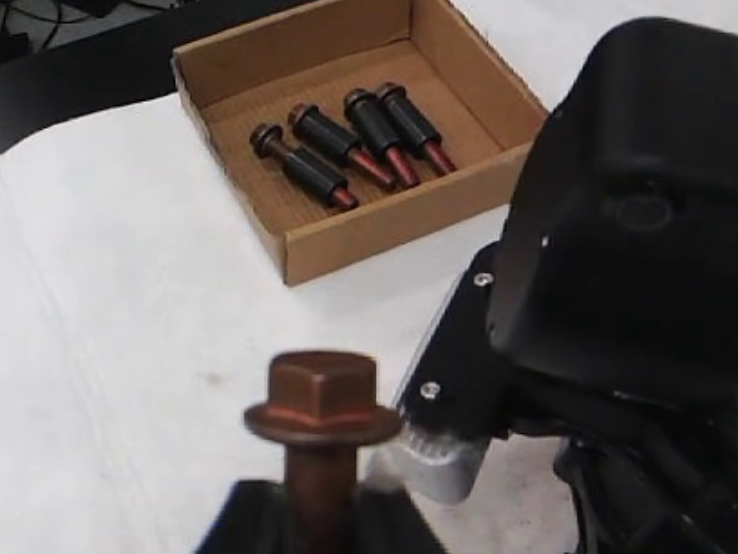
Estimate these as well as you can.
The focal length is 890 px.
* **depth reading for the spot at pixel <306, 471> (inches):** 4.2
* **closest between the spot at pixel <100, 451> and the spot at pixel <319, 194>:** spot at pixel <100, 451>
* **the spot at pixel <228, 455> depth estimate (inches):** 15.3
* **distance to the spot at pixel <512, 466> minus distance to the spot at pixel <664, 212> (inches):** 9.3
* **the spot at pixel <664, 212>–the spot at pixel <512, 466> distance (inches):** 10.0
